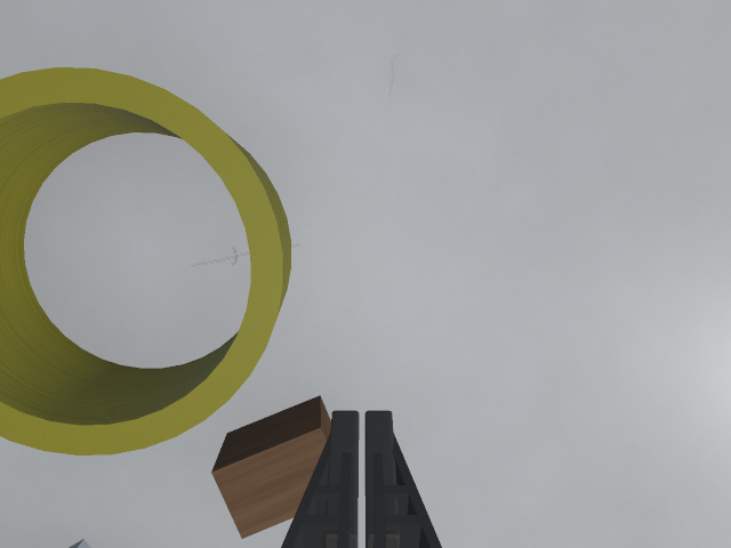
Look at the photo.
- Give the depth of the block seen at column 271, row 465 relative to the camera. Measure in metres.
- 0.158 metres.
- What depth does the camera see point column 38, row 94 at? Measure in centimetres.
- 12.2 centimetres.
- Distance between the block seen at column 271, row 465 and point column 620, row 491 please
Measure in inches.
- 5.1 inches.
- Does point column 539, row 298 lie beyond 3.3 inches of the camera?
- Yep.
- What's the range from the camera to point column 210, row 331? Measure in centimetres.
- 18.0 centimetres.
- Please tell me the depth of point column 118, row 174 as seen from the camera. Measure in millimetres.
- 171 millimetres.
